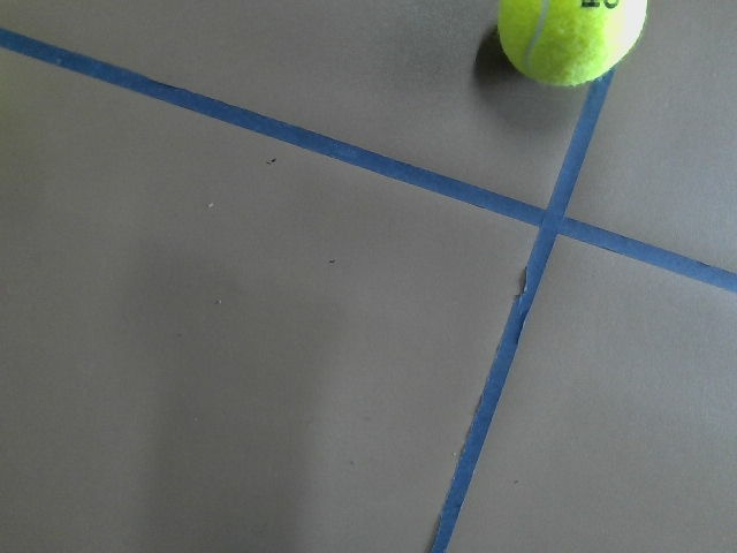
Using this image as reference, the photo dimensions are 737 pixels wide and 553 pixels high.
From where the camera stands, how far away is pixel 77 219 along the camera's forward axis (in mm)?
299

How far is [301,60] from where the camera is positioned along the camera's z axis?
0.964 feet

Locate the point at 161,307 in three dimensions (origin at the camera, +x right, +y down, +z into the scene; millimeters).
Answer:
(-118, 18, 301)

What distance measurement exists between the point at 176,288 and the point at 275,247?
6.1cm

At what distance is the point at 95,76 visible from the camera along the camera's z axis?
29.4 cm

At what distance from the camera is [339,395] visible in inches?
11.95

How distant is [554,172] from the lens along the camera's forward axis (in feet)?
0.973

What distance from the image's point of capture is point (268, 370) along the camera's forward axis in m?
0.303

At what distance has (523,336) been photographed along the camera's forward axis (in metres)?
0.301

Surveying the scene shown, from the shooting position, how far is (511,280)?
30.0 cm

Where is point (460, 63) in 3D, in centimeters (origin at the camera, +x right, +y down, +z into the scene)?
(5.0, -11.6, 29.4)

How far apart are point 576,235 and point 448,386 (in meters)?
0.111

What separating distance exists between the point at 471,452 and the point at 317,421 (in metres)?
0.090

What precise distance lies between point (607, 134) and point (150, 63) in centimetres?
25.6

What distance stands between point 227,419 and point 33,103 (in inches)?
8.18

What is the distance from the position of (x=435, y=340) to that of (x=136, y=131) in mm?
204

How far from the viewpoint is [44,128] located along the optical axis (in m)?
0.296

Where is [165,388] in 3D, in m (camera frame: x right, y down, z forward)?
(-0.117, 0.065, 0.304)
